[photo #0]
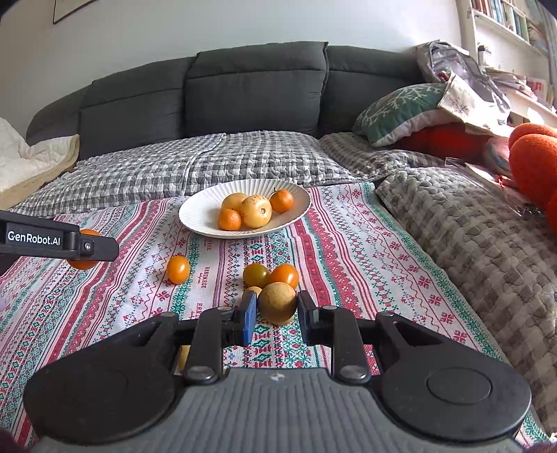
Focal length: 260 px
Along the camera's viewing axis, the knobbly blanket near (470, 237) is 27.5 centimeters out.
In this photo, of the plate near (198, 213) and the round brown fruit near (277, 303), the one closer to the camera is the round brown fruit.
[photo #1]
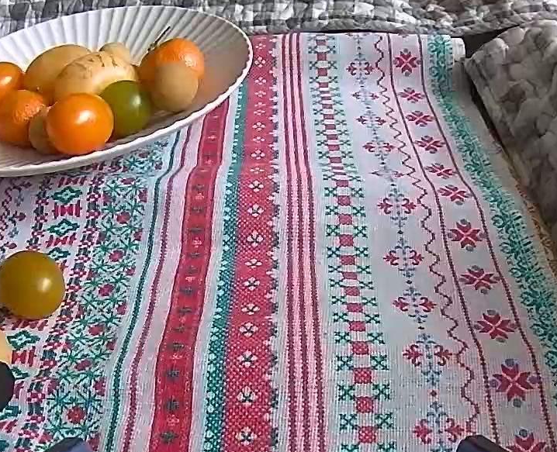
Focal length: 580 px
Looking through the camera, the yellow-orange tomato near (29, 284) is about 22.3 centimeters away.
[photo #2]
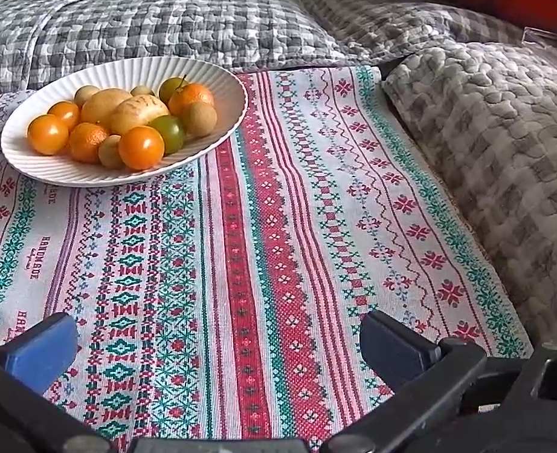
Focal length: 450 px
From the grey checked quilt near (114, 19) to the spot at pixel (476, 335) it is 51.2 centimeters.
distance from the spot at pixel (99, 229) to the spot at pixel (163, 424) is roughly 16.0 centimeters
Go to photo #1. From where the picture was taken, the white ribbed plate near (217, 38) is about 36.8 centimeters away.
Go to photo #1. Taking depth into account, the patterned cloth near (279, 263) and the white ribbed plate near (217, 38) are 18.4 centimeters apart.
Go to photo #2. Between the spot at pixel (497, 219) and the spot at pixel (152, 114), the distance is 27.8 centimeters.
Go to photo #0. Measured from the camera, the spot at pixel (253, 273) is 29.3 centimeters away.
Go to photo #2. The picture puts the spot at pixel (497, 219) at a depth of 30.7 centimeters.
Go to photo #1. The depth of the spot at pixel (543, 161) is 31.8 centimeters.
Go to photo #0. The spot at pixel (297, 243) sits 35.7 centimeters from the camera.
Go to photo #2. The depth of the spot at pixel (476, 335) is 24.2 centimeters.
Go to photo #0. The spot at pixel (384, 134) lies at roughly 57.1 centimeters from the camera.
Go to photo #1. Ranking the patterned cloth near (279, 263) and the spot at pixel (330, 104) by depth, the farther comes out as the spot at pixel (330, 104).
